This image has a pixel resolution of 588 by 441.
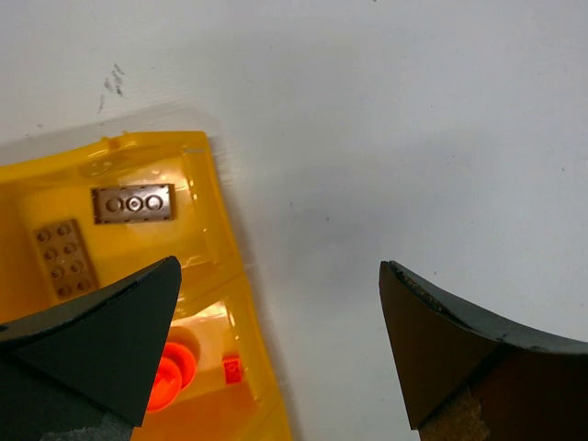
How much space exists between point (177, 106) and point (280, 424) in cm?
29.3

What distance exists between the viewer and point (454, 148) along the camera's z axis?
35.5 cm

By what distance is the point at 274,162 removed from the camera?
0.329 m

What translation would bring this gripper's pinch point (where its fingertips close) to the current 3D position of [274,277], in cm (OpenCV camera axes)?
(-1.2, 3.3, 19.0)

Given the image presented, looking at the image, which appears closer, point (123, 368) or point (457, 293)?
point (123, 368)

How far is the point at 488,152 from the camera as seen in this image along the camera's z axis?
1.185ft

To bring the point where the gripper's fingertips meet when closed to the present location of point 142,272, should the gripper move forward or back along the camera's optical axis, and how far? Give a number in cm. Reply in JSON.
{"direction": "back", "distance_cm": 2.6}

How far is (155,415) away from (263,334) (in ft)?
0.389

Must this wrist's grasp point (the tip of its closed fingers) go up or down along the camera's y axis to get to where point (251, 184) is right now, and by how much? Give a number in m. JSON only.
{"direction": "up", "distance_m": 0.053}

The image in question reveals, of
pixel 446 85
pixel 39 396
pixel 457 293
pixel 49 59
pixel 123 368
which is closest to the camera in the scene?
pixel 39 396

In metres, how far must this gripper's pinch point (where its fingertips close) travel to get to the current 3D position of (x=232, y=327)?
0.164

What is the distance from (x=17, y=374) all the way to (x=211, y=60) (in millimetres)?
302

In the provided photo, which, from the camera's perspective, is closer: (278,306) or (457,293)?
(278,306)

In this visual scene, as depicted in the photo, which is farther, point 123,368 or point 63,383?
point 123,368

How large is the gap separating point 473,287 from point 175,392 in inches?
12.08

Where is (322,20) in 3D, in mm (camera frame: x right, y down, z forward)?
(27, -183, 324)

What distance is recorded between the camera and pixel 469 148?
35.7cm

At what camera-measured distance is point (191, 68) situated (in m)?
0.311

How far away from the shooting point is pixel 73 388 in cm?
8.0

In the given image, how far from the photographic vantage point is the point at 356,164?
0.341 meters

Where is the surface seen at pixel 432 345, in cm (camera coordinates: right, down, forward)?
(3.7, 3.3, 9.5)

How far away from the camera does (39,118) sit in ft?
0.971

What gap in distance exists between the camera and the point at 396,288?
0.422 feet

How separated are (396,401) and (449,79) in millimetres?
331

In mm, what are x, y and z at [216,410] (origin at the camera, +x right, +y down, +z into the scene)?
(-65, 160, 305)

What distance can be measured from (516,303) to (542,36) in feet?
0.906

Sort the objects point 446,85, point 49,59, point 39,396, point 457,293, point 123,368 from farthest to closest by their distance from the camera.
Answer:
point 457,293
point 446,85
point 49,59
point 123,368
point 39,396
